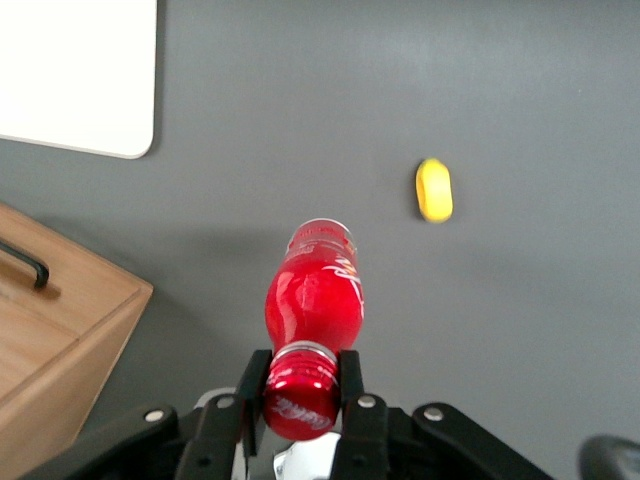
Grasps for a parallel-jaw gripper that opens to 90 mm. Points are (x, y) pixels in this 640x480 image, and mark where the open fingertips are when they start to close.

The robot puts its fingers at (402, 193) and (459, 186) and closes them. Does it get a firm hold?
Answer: Yes

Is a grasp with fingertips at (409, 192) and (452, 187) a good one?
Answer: Yes

